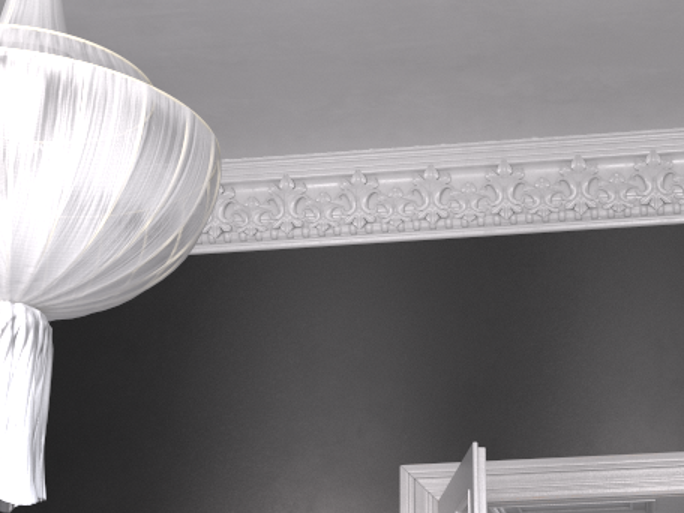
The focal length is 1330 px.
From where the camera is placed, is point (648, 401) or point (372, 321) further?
point (372, 321)

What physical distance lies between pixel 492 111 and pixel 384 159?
1.95 feet

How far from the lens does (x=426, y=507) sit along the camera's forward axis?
5354 mm

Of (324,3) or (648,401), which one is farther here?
(648,401)

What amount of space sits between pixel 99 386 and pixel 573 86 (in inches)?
94.2

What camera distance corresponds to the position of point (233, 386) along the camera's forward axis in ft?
18.8

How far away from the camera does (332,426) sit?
558 centimetres

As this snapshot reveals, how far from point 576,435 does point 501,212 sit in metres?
1.02

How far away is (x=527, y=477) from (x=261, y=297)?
4.63ft

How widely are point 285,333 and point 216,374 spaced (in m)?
0.34

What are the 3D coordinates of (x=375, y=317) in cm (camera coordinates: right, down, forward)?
(15, 26, 571)

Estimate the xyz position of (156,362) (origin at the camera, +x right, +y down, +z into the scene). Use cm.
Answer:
(-79, 46, 586)

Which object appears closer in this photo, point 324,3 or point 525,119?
point 324,3

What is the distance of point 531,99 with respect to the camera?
5.37m

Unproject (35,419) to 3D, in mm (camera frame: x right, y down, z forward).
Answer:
(-574, 310, 2585)

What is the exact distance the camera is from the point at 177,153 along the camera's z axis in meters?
2.59

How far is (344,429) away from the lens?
5.56 meters

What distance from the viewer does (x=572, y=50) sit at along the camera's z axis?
4.99 m

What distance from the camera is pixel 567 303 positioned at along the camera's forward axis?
5537mm

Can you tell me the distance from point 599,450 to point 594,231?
37.7 inches

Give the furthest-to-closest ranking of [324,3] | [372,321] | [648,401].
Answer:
[372,321] > [648,401] > [324,3]

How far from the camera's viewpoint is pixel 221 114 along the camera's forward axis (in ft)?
18.3

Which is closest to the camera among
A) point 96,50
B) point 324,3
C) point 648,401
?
point 96,50
